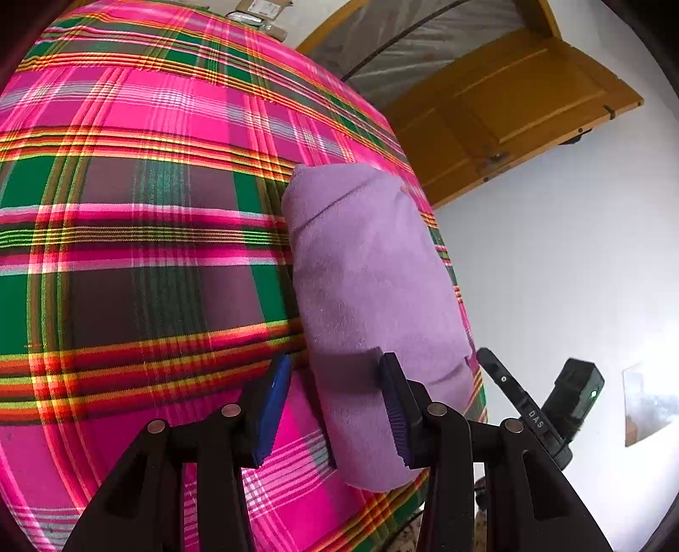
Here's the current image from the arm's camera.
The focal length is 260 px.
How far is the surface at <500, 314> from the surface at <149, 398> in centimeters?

129.6 centimeters

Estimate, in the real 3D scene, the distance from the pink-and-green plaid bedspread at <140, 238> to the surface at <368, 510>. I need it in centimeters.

23.0 centimeters

